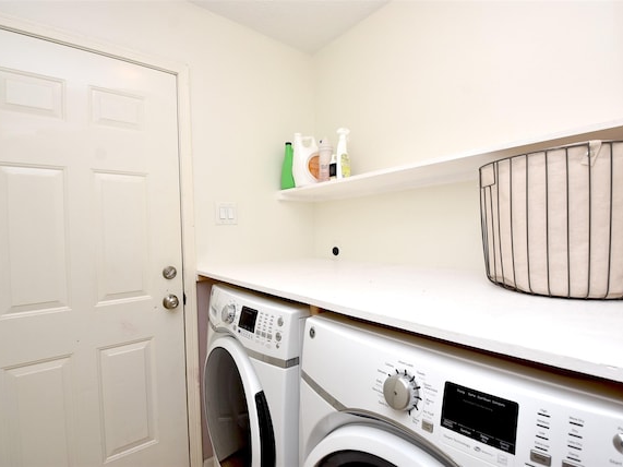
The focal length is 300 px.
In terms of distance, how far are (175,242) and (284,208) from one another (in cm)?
72

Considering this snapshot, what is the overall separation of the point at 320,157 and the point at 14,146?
53.5 inches

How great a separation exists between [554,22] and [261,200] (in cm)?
157

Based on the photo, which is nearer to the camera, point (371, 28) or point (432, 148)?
point (432, 148)

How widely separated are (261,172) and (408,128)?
91cm

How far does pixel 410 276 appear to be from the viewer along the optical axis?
1233 millimetres

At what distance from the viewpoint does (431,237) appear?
1.49 m

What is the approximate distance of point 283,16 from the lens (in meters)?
1.76

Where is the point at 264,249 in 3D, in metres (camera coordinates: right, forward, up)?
(-0.30, 1.93, -0.10)

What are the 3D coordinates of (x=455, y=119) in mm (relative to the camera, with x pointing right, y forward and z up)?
(674, 1407, 532)

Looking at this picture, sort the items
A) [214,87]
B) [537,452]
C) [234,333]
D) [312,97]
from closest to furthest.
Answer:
[537,452] → [234,333] → [214,87] → [312,97]

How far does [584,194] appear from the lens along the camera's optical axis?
2.29 feet

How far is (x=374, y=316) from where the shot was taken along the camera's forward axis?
0.71 meters

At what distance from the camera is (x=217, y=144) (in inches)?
68.9

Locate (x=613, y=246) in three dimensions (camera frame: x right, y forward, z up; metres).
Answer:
(0.69, 0.68, -0.03)

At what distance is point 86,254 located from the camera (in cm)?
138

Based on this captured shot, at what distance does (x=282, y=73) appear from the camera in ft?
6.65

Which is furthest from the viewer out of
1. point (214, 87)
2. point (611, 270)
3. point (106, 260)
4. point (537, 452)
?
point (214, 87)

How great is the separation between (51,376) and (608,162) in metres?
2.02

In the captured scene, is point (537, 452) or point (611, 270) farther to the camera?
point (611, 270)

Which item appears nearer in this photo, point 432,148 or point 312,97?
point 432,148

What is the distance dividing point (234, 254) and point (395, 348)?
4.34 ft

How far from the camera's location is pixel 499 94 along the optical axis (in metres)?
1.26
